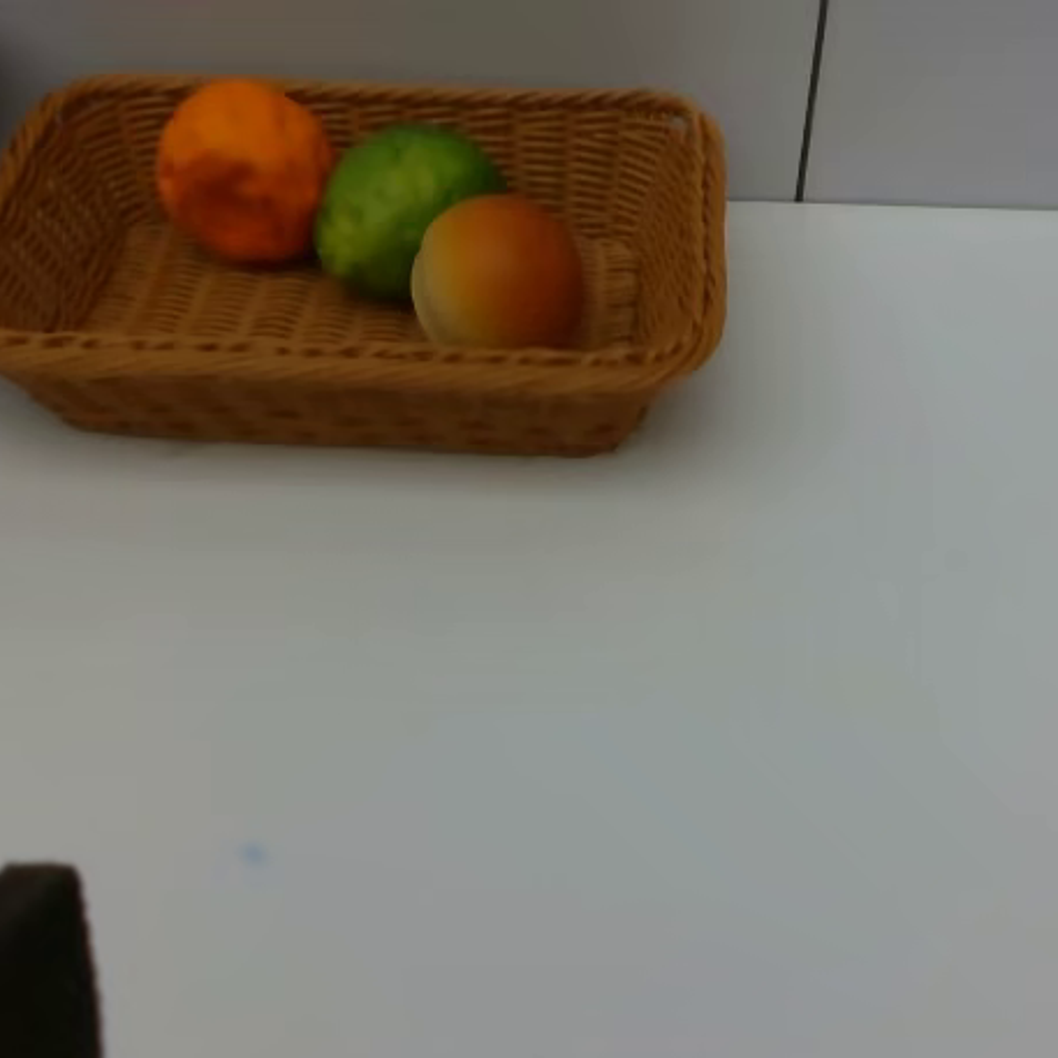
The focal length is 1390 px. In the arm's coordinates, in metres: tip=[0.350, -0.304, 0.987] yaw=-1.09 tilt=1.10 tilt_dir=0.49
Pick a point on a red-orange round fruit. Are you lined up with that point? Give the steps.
Red-orange round fruit: at (501, 272)
Where the gripper would land if it went straight down: below the image
Offset right in the image ≈ -0.038 m
Offset up in the image ≈ 0.374 m
Image right, in the arm's axes = (cos(yaw), sin(yaw)) = (cos(-1.09), sin(-1.09)) = (0.462, -0.887)
Image up, in the arm's axes = (-sin(yaw), cos(yaw)) = (0.887, 0.462)
Move = offset right × image right + offset up × image up = -0.038 × (0.462, -0.887) + 0.374 × (0.887, 0.462) = (0.314, 0.206) m
Goal = tip + move = (0.350, -0.304) + (0.314, 0.206) = (0.664, -0.098) m
Distance to move = √(0.314² + 0.206²) = 0.376 m
Lined up (within 0.02 m)? 0.376 ≥ 0.02, so no
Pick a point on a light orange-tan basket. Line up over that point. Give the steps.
Light orange-tan basket: at (306, 394)
Where the gripper would land if it went straight down: below the image
Offset right in the image ≈ -0.111 m
Offset up in the image ≈ 0.333 m
Image right, in the arm's axes = (cos(yaw), sin(yaw)) = (cos(-1.09), sin(-1.09)) = (0.462, -0.887)
Image up, in the arm's axes = (-sin(yaw), cos(yaw)) = (0.887, 0.462)
Move = offset right × image right + offset up × image up = -0.111 × (0.462, -0.887) + 0.333 × (0.887, 0.462) = (0.244, 0.252) m
Goal = tip + move = (0.350, -0.304) + (0.244, 0.252) = (0.594, -0.052) m
Distance to move = √(0.244² + 0.252²) = 0.351 m
Lined up before the move (within 0.02 m)? 0.351 ≥ 0.02, so no
